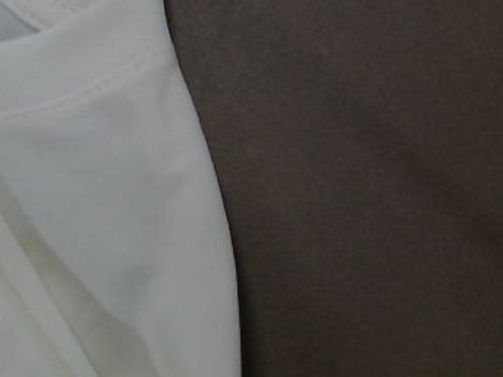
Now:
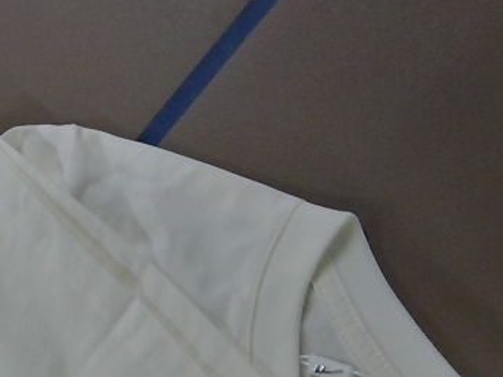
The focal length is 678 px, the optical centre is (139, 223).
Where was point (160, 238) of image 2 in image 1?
out of view
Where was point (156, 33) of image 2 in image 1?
out of view
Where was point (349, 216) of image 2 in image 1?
out of view
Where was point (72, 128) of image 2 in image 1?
out of view
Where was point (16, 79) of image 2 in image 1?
out of view
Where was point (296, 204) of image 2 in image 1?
out of view
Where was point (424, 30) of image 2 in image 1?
out of view
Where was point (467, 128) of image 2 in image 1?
out of view
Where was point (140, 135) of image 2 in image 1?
out of view
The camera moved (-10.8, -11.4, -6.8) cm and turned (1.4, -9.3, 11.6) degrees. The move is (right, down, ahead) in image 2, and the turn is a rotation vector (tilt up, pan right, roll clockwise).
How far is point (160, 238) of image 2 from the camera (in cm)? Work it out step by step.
Same point in image 1: out of view, so can't triangulate
Depth by eye ≈ 30.0 cm
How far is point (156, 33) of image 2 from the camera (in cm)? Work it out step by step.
Same point in image 1: out of view, so can't triangulate
Depth by eye ≈ 31.6 cm
